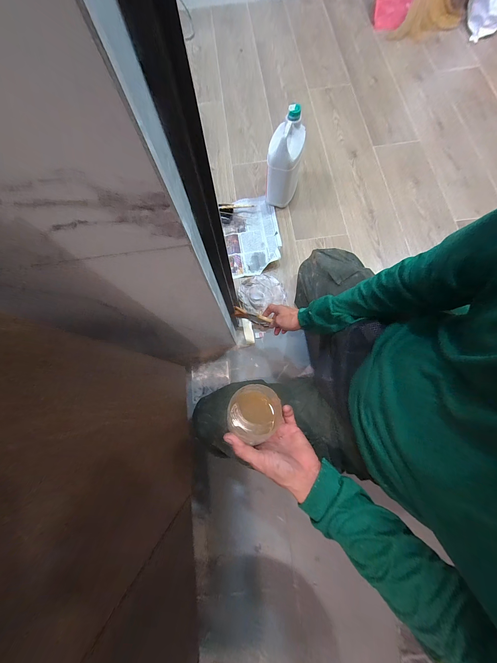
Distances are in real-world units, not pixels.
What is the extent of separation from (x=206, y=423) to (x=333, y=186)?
1056mm

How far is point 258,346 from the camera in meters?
0.81

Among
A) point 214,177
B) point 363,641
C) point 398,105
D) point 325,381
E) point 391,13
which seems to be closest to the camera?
point 325,381

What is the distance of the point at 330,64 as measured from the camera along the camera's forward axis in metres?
1.21

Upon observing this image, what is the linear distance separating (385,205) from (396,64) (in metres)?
0.99

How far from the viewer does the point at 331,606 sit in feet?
2.04

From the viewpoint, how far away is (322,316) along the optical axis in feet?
1.60

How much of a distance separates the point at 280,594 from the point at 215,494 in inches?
12.07

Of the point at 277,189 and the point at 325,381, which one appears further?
the point at 277,189

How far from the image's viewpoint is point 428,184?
0.95m

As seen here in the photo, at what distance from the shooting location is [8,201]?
0.577 feet

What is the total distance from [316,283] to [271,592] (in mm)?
869

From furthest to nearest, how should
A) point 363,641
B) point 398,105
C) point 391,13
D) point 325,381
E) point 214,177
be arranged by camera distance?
point 391,13 → point 398,105 → point 214,177 → point 363,641 → point 325,381

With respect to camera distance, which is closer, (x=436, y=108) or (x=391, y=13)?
(x=436, y=108)

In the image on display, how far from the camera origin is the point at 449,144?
1.02m

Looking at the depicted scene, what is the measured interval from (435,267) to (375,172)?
3.074ft

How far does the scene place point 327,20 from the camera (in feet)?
4.28

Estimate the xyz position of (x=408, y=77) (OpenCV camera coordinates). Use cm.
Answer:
(83.5, -132.9, 118.8)

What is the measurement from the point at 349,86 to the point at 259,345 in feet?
4.60

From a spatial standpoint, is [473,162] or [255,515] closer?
[255,515]

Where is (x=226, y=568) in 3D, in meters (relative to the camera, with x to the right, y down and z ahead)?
(-0.063, 0.675, 0.646)

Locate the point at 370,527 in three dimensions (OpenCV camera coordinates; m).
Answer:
(0.154, 0.247, 0.287)

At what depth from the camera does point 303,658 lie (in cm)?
59.1
